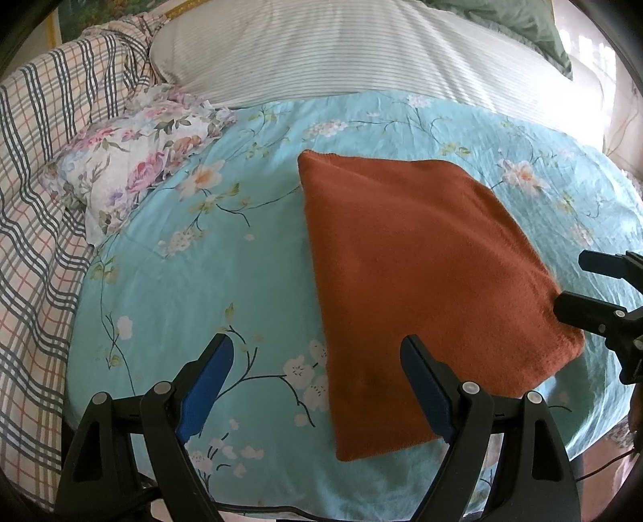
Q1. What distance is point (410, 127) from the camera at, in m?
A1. The camera is 0.387 meters from point (410, 127).

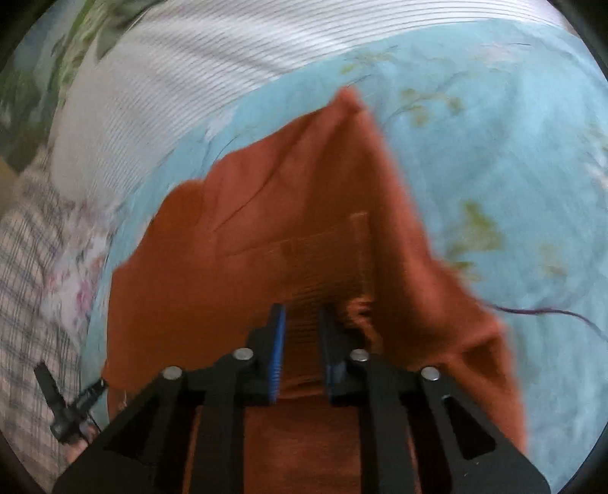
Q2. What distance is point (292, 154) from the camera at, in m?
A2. The camera is 0.193 meters from point (292, 154).

